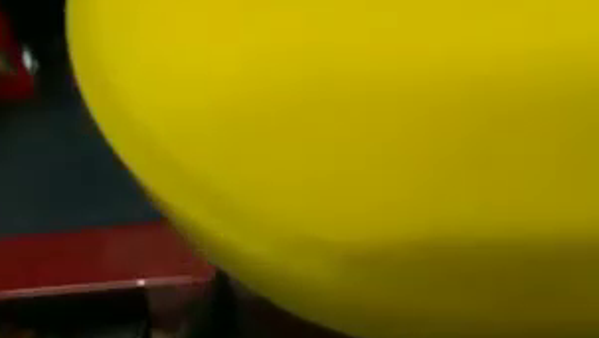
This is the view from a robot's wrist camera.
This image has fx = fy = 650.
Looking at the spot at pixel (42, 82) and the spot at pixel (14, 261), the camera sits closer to the spot at pixel (14, 261).
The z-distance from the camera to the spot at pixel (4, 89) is 0.563m.
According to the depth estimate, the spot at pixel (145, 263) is 0.397m from the camera.
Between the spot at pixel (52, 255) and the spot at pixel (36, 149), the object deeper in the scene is the spot at pixel (36, 149).
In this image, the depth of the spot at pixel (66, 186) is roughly 0.438m.
